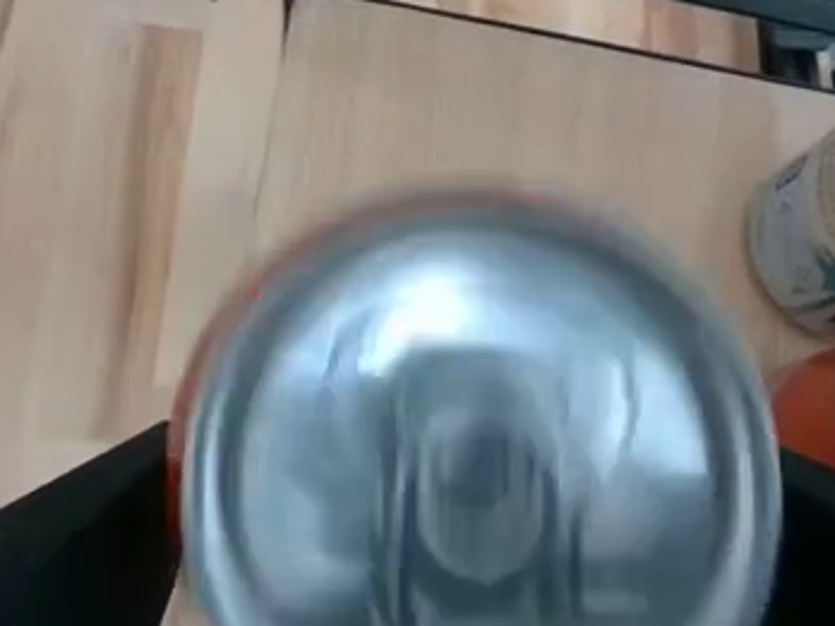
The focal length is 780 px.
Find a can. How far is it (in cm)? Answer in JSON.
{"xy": [476, 442], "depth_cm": 7.7}
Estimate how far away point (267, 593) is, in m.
0.073
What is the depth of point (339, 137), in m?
0.216
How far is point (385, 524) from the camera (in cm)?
7.5
